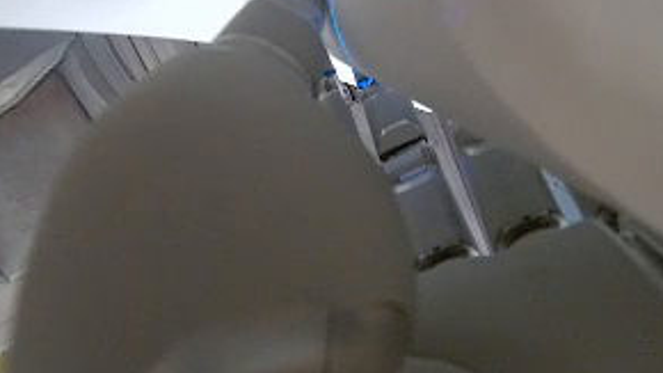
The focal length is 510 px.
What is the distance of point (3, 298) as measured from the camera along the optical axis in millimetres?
611

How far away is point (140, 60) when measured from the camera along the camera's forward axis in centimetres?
53.3

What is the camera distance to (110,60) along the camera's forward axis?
53.5 centimetres

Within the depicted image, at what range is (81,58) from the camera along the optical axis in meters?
0.536

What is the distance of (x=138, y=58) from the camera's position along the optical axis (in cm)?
53.2

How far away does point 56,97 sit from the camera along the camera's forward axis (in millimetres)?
551
